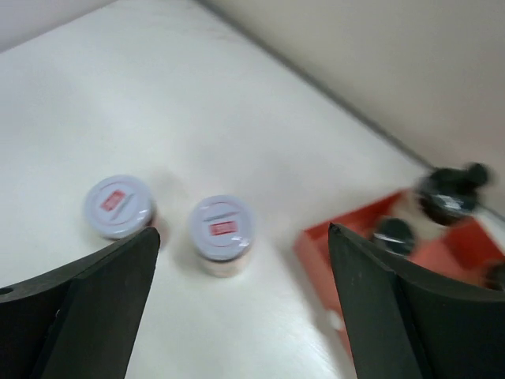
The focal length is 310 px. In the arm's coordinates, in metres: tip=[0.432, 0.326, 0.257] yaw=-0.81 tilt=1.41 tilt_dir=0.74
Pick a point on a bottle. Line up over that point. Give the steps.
Bottle: at (444, 197)
Going straight down, the gripper lands at: (233, 313)
Offset right in the image ≈ 0.197 m
Offset up in the image ≈ 0.085 m
Image right, in the arm's axes = (cos(yaw), sin(yaw)) = (cos(-0.81), sin(-0.81)) = (0.689, -0.724)
Image up, in the arm's axes = (-sin(yaw), cos(yaw)) = (0.724, 0.689)
Move = offset right × image right + offset up × image up = 0.197 × (0.689, -0.724) + 0.085 × (0.724, 0.689) = (0.197, -0.084) m
New position = tip + move = (0.432, 0.326) + (0.197, -0.084) = (0.629, 0.242) m
Distance to move = √(0.197² + (-0.084)²) = 0.214 m
Lined up already (within 0.02 m)? 0.214 ≥ 0.02, so no
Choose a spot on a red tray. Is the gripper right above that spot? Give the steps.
Red tray: at (458, 256)
Going straight down, the gripper lands at: (233, 313)
Offset right in the image ≈ 0.279 m
Offset up in the image ≈ 0.066 m
Image right, in the arm's axes = (cos(yaw), sin(yaw)) = (cos(-0.81), sin(-0.81)) = (0.689, -0.724)
Image up, in the arm's axes = (-sin(yaw), cos(yaw)) = (0.724, 0.689)
Move = offset right × image right + offset up × image up = 0.279 × (0.689, -0.724) + 0.066 × (0.724, 0.689) = (0.240, -0.157) m
New position = tip + move = (0.432, 0.326) + (0.240, -0.157) = (0.672, 0.169) m
Distance to move = √(0.240² + (-0.157)²) = 0.287 m
Lined up (within 0.02 m)? 0.287 ≥ 0.02, so no
